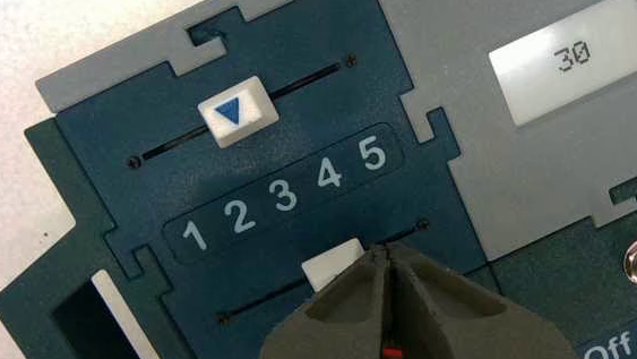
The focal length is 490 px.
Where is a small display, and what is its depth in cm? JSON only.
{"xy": [591, 49], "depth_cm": 15.1}
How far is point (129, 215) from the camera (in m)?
0.15
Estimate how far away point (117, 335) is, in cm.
16.9
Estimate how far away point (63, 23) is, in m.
0.15
